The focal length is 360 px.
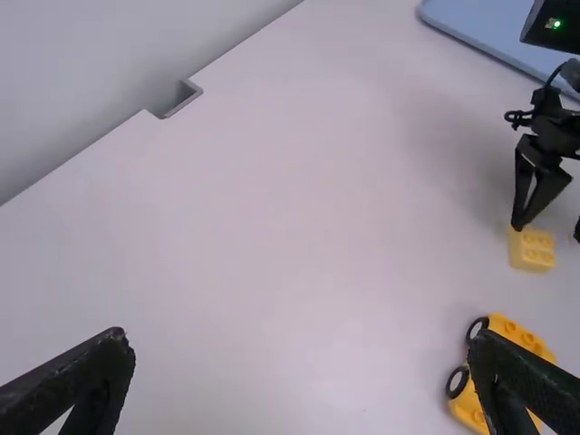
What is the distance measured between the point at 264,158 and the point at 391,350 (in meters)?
0.228

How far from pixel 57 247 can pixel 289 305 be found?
0.215m

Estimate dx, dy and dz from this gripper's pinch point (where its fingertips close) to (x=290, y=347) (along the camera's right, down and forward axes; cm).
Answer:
(-0.7, 7.1, 19.9)

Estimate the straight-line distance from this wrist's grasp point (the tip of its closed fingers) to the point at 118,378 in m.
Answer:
0.046

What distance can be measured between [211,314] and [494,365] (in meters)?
0.252

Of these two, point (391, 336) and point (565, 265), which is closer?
point (391, 336)

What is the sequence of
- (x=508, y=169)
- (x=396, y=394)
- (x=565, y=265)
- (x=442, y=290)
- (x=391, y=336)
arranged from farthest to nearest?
1. (x=508, y=169)
2. (x=565, y=265)
3. (x=442, y=290)
4. (x=391, y=336)
5. (x=396, y=394)

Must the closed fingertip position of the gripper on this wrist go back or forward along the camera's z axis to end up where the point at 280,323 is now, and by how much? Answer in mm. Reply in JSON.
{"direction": "forward", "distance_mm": 207}

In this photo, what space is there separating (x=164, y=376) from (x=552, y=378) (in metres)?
0.274

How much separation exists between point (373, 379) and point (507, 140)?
1.094 feet

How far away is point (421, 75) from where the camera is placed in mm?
474

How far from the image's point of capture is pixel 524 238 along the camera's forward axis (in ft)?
1.127

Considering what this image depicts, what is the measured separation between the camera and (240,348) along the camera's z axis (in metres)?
0.290

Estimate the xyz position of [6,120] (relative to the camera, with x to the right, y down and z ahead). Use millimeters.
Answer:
(-265, -92, 319)

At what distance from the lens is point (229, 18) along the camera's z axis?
46.4 centimetres

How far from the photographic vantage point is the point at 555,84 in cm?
47.1

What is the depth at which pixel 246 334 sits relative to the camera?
295 millimetres

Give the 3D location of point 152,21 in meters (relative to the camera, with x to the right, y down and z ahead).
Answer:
(-0.157, -0.216, 0.378)

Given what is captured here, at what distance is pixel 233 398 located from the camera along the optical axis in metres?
0.272

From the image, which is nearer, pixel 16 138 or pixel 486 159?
pixel 16 138

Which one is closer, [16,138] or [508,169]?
[16,138]

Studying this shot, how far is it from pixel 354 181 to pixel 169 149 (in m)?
0.202

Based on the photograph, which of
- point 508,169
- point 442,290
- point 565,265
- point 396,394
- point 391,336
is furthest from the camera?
point 508,169

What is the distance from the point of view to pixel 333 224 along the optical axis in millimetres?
352

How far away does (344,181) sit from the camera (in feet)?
1.242

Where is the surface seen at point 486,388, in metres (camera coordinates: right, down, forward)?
(0.047, 0.042, 0.087)

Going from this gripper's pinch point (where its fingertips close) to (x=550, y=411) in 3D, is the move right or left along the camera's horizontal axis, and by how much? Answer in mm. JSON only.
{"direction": "right", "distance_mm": 47}
